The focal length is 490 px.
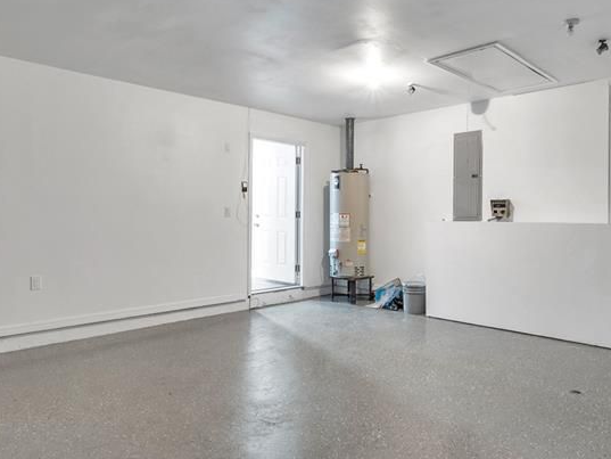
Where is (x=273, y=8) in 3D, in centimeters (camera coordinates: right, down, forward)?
(-19, -137, 297)

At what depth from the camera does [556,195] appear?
4.72 m

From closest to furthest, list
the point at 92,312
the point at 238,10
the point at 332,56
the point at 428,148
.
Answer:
1. the point at 238,10
2. the point at 332,56
3. the point at 92,312
4. the point at 428,148

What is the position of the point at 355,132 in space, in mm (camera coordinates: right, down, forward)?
(717, -1351, 6643)

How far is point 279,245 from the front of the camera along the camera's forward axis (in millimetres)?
6990

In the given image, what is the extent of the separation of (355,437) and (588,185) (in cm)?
352

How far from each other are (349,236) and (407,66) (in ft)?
8.47

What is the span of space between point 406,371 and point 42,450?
224 cm

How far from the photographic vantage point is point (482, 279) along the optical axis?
4856 millimetres

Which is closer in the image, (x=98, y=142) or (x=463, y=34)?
(x=463, y=34)

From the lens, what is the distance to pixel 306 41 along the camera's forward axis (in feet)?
11.5

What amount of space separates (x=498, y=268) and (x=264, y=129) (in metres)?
3.15

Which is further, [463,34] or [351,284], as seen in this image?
[351,284]

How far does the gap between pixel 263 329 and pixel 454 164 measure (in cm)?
286

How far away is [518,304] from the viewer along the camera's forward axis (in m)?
4.60

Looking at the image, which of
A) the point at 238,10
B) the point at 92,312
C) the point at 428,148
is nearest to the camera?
the point at 238,10

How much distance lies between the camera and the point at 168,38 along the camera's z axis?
11.7 ft

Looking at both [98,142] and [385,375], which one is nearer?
[385,375]

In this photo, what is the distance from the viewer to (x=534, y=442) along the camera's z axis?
240 cm

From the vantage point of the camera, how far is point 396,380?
3.31m

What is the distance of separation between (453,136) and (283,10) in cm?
319

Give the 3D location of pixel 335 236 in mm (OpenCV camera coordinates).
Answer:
(402, 76, 6200)

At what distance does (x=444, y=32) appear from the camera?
326 cm
